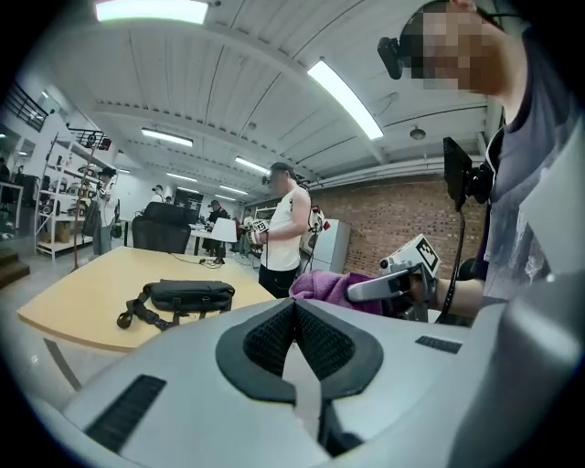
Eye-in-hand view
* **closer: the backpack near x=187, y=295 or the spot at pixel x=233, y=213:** the backpack near x=187, y=295
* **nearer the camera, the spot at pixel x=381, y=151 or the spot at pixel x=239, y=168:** the spot at pixel x=381, y=151
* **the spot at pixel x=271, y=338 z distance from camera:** 0.08 metres
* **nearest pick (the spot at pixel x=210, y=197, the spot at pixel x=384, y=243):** the spot at pixel x=384, y=243
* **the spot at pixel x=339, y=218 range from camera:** 3.21 metres
